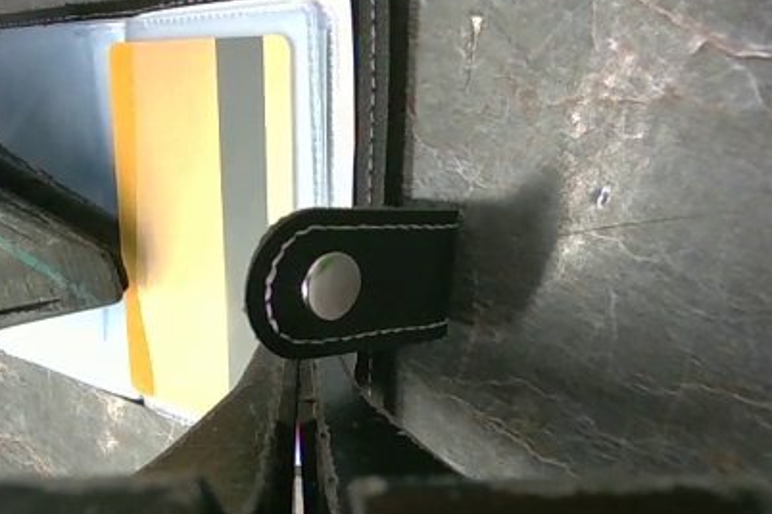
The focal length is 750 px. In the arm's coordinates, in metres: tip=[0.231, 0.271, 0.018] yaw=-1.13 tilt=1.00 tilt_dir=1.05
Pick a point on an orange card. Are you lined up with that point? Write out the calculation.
Orange card: at (168, 213)
Spot straight below the gripper: (327, 332)
Error right in the image ≈ -0.039 m
Error up in the image ≈ 0.024 m
Image right, in the arm's axes = (cos(yaw), sin(yaw)) = (cos(-1.13), sin(-1.13)) = (0.427, -0.904)
Image up, in the arm's axes = (-sin(yaw), cos(yaw)) = (0.904, 0.427)
Move = error right * image right + error up * image up = -0.039 * (0.427, -0.904) + 0.024 * (0.904, 0.427) = (0.005, 0.046) m
New position = tip + move = (0.231, 0.271) + (0.005, 0.046) = (0.236, 0.317) m
Length of the move = sqrt(0.005^2 + 0.046^2) = 0.046 m
Lined up (within 0.02 m)? 0.046 >= 0.02, so no
